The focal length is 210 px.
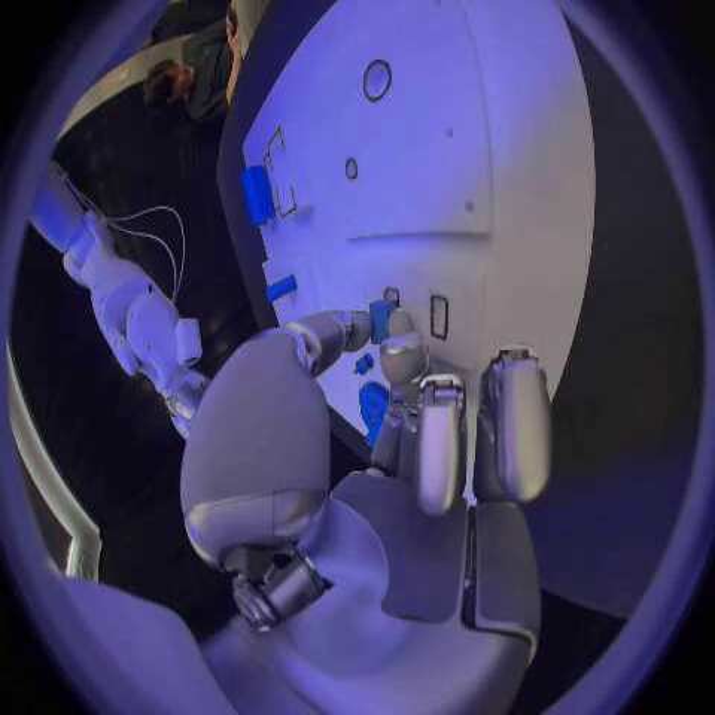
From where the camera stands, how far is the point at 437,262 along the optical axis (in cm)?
11.0

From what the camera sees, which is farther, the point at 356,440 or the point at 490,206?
the point at 356,440

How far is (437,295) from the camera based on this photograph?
0.384 ft

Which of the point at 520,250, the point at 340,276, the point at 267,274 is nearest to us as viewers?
the point at 520,250

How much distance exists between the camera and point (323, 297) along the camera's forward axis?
216 mm

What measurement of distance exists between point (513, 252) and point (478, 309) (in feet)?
0.105

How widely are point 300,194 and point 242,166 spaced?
0.236 meters

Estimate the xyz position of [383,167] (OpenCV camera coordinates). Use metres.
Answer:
(0.014, -0.092, 0.103)

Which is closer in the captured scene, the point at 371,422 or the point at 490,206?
the point at 490,206

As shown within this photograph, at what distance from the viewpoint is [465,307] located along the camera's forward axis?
107 millimetres

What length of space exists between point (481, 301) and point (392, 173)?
79 millimetres

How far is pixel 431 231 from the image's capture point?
0.332 ft

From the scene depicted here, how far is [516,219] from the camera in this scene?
7.1cm

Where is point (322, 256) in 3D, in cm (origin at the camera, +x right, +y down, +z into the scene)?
(-3.9, -7.9, 19.0)

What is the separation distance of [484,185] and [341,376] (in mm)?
231

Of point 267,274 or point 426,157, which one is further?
point 267,274

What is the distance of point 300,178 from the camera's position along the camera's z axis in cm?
15.2

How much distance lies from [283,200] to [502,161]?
18.6 centimetres

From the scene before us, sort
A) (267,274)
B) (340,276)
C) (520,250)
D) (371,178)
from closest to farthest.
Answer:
(520,250)
(371,178)
(340,276)
(267,274)

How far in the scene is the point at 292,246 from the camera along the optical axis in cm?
22.4

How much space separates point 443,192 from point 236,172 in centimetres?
41.2

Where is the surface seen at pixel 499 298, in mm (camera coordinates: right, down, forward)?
(76, -25, 94)

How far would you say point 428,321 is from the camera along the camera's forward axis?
0.422ft
